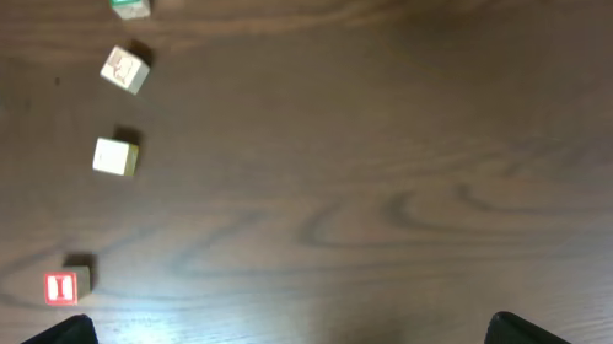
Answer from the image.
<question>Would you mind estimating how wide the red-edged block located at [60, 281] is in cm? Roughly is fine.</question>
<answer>roughly 3 cm</answer>
